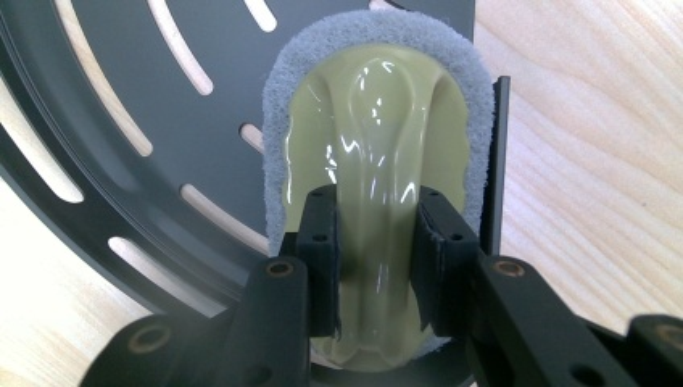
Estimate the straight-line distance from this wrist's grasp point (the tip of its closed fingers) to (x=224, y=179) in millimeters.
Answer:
83

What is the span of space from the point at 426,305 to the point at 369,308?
0.056 ft

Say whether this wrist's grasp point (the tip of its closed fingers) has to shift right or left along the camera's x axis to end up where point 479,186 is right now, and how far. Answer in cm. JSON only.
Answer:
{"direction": "right", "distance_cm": 3.9}

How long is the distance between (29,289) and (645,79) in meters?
0.31

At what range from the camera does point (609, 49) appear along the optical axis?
0.511ft

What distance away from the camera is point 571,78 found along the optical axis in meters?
0.16

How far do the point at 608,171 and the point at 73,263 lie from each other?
0.26 metres

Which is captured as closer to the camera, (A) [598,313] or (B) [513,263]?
(B) [513,263]

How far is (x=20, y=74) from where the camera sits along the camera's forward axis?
15.8 centimetres

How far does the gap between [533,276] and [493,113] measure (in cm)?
6.1

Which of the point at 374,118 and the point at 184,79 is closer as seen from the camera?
the point at 374,118

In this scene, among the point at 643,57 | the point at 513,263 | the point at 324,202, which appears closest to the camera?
the point at 513,263

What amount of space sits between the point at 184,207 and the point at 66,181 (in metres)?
0.05

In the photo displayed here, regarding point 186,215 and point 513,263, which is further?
point 186,215

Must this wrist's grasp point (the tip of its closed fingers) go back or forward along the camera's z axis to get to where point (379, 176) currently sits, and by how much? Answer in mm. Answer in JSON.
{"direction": "back", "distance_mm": 21}

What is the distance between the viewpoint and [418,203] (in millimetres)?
94

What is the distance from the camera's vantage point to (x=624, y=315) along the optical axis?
16.9cm

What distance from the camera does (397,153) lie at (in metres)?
0.09

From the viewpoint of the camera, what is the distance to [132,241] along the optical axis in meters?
0.16

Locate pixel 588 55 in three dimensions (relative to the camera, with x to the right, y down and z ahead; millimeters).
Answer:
(112, -63, 156)

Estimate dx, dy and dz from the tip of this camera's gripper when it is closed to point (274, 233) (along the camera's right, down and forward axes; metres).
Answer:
(-0.035, 0.007, 0.027)

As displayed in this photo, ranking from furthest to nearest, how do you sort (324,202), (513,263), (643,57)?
(643,57) → (324,202) → (513,263)

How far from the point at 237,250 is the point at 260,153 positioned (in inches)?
1.86

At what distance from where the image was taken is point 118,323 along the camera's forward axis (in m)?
0.17

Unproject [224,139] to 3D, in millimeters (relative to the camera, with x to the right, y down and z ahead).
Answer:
(-54, -26, 162)

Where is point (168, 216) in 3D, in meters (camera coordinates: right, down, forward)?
(-0.081, 0.011, 0.165)

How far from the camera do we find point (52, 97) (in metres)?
0.16
